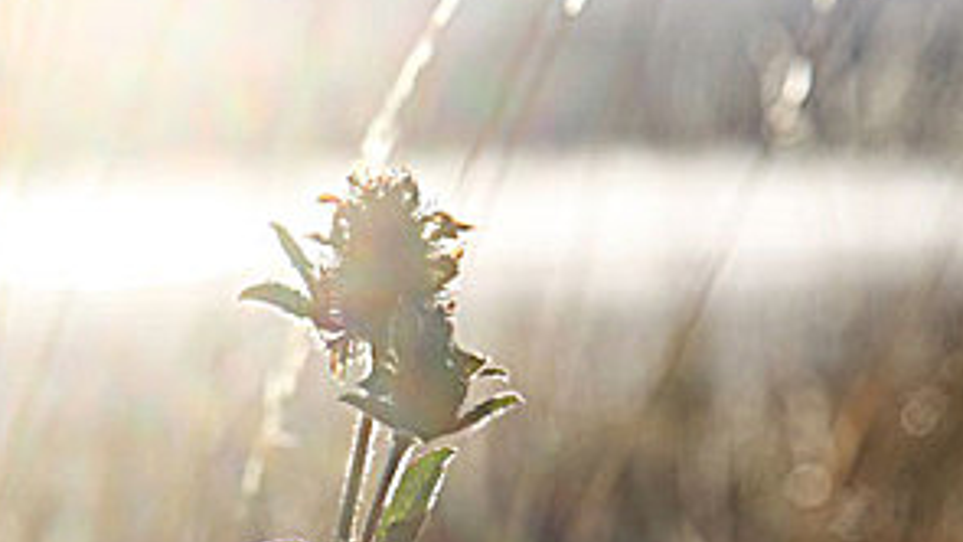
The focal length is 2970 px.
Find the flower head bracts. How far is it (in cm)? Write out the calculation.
Position in the image: (390, 308)
Edge pixels: (347, 181), (439, 435)
Apparent size = sqrt((439 - 347)**2 + (435 - 181)**2) = 270 px
True size ~ 3.4 cm
Depth = focal length * true size / apparent size = 2970 * 3.4 / 270 = 37.4 cm
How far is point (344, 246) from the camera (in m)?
0.383
